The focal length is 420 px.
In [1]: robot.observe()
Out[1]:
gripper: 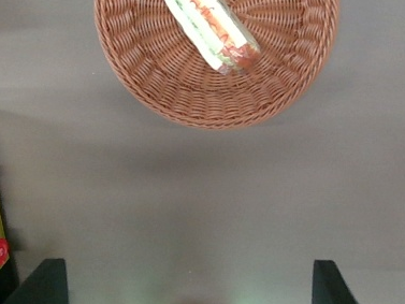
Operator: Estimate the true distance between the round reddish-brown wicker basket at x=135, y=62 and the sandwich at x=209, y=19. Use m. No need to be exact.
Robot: 0.13 meters
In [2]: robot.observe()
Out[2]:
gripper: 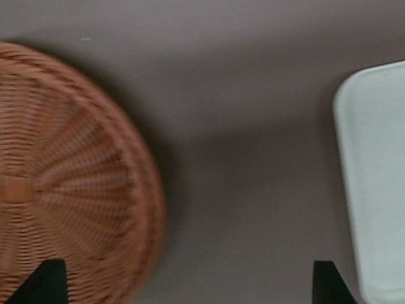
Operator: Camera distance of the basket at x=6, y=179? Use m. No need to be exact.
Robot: 0.41 meters
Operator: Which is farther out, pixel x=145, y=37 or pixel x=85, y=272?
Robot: pixel x=85, y=272
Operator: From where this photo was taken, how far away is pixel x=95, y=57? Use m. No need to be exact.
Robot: 0.38 meters
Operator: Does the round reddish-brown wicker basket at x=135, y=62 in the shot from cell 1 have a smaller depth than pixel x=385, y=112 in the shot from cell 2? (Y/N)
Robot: N
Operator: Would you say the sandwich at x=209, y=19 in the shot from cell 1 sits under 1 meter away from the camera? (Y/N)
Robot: Y
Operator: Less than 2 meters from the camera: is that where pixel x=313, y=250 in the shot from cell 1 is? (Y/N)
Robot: Y
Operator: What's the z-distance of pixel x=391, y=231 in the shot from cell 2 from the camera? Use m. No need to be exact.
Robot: 0.42 meters
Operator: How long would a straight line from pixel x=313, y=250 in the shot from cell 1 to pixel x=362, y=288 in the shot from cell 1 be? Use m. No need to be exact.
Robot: 0.11 meters
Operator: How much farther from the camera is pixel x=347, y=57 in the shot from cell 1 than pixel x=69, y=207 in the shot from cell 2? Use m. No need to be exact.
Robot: 0.13 meters
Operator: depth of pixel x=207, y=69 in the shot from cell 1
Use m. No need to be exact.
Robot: 0.56 meters
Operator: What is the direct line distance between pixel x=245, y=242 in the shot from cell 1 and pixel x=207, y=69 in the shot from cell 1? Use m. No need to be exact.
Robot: 0.29 meters
